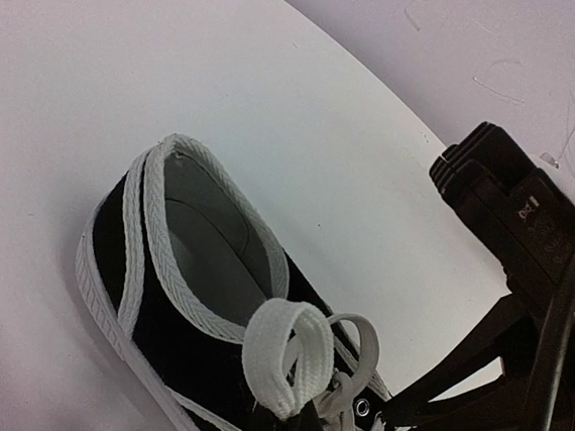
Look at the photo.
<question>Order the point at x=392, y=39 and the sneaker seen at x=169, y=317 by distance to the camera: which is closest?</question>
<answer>The sneaker seen at x=169, y=317.</answer>
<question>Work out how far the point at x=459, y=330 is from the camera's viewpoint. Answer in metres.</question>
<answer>0.28m.</answer>
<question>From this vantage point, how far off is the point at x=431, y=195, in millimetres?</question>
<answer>392mm.</answer>
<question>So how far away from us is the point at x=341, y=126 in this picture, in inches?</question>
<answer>14in.</answer>
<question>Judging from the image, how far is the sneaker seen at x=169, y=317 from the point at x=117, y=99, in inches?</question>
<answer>8in.</answer>
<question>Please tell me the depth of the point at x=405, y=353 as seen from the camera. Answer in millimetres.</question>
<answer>234mm.</answer>
